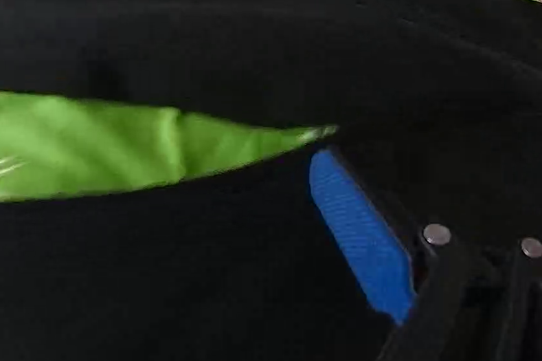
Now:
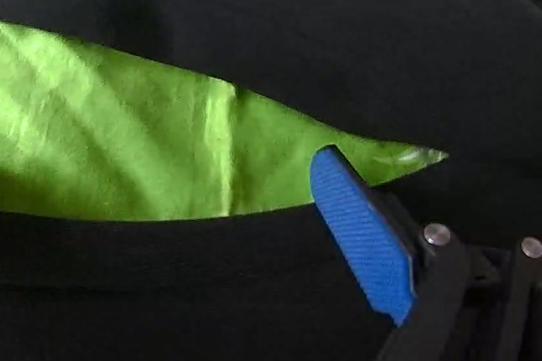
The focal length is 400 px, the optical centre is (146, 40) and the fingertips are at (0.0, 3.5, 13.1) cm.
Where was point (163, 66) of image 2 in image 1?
[128, 106]
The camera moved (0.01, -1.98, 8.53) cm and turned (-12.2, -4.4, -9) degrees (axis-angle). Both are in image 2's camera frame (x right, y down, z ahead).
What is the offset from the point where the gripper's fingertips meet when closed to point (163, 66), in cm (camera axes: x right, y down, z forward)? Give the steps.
Same point in image 1: (128, 106)
Lens distortion: small
Without the rotation = (128, 106) rotated by (12.2, 4.4, 9) degrees = (155, 19)
Disparity in y = 19 - 66 = -47 px
Pixels from centre = 19 - 40 = -21 px
Depth = (focal length * move down - pixels from centre * move ahead) / disparity = (400 * (-1.98) - (-21) * 8.53) / (-47) = (-792 - (-179.13)) / (-47) = -612.87 / (-47) = 13.0 cm
Right of the camera = (x - centre x) * depth / focal length = (163 - 146) * 13.0 / 400 = 0.6 cm
Down from the camera = (y - centre y) * depth / focal length = (66 - 40) * 13.0 / 400 = 0.8 cm
From the fingertips = (right, down, depth) - fingertips = (0.6, 0.8, 13.0) - (0.0, 3.5, 13.1) = (0.6, -2.7, -0.1) cm
Between the fingers? no
